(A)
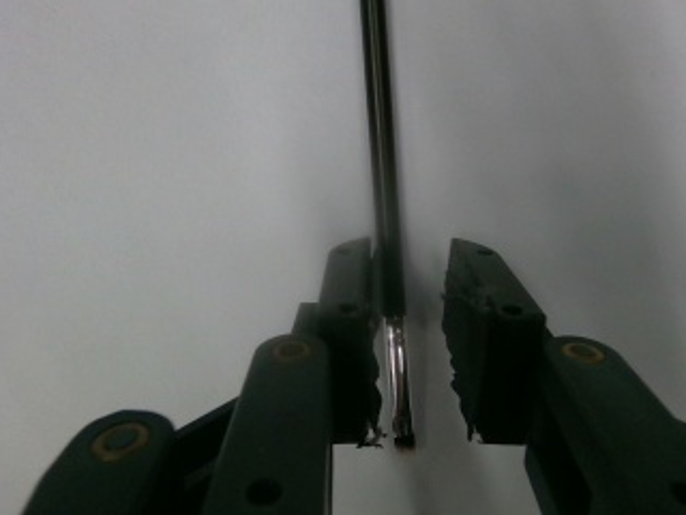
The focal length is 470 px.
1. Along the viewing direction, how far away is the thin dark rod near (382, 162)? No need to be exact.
The thin dark rod near (382, 162) lies at roughly 4 inches from the camera.
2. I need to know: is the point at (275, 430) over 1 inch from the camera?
yes
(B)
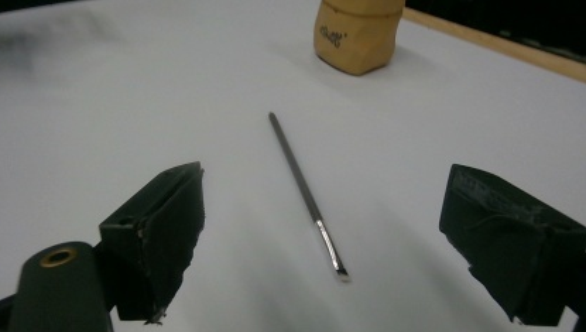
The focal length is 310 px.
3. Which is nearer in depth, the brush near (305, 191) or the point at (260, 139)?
Of the two, the brush near (305, 191) and the point at (260, 139), the one nearest the camera is the brush near (305, 191).
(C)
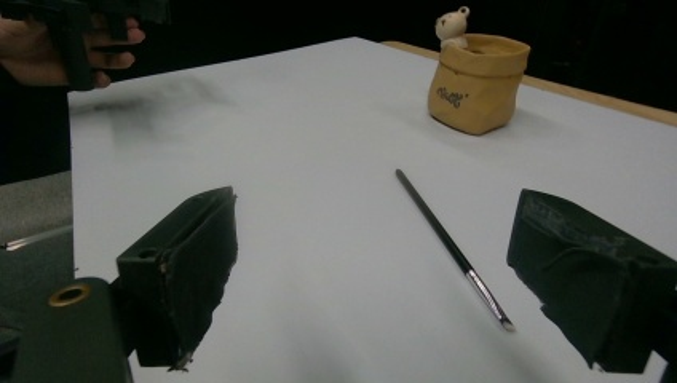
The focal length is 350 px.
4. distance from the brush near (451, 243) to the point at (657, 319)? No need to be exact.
As the crow flies, the brush near (451, 243) to the point at (657, 319) is 6 inches.
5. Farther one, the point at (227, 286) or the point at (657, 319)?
Out of the point at (227, 286) and the point at (657, 319), the one further from the camera is the point at (227, 286).
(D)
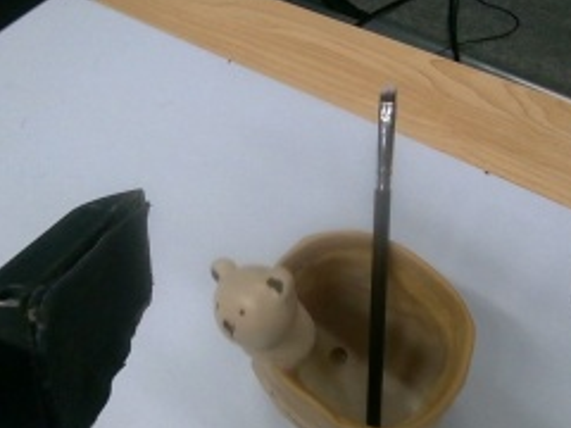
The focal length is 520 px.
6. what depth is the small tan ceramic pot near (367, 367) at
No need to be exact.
The small tan ceramic pot near (367, 367) is at a depth of 9 inches.
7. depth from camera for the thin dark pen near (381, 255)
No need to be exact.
The thin dark pen near (381, 255) has a depth from the camera of 8 inches.
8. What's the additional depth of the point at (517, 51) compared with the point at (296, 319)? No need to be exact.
The depth gap between the point at (296, 319) and the farther point at (517, 51) is 41 inches.
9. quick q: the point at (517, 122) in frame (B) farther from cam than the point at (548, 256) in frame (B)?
yes
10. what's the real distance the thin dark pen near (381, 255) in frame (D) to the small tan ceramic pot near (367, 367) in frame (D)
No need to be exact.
distance from the thin dark pen near (381, 255) in frame (D) to the small tan ceramic pot near (367, 367) in frame (D) is roughly 2 inches
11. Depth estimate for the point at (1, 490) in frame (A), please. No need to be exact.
Measured from the camera, the point at (1, 490) in frame (A) is 5 inches away.
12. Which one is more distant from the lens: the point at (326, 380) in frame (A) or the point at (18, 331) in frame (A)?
Measured from the camera, the farther of the point at (326, 380) in frame (A) and the point at (18, 331) in frame (A) is the point at (18, 331) in frame (A).
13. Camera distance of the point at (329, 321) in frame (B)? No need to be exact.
In camera coordinates, the point at (329, 321) in frame (B) has a depth of 6 inches.
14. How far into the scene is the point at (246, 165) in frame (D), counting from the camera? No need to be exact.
The depth of the point at (246, 165) in frame (D) is 13 inches.
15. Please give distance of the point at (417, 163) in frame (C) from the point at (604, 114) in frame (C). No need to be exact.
Taking depth into account, the point at (417, 163) in frame (C) and the point at (604, 114) in frame (C) are 9 inches apart.
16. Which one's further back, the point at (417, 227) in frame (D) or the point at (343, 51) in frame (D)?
Of the pair the point at (417, 227) in frame (D) and the point at (343, 51) in frame (D), the one farther out is the point at (343, 51) in frame (D).
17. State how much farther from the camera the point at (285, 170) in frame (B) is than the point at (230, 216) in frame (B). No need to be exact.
Seen from the camera, the point at (285, 170) in frame (B) lies further off than the point at (230, 216) in frame (B) by about 1 inch.
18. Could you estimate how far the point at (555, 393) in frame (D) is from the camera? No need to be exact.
The camera sees the point at (555, 393) in frame (D) at a depth of 9 inches.
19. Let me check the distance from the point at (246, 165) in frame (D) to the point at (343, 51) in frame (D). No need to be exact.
The straight-line distance between the point at (246, 165) in frame (D) and the point at (343, 51) in frame (D) is 5 inches.
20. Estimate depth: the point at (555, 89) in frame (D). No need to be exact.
In camera coordinates, the point at (555, 89) in frame (D) has a depth of 44 inches.
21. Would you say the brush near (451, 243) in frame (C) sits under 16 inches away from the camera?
yes
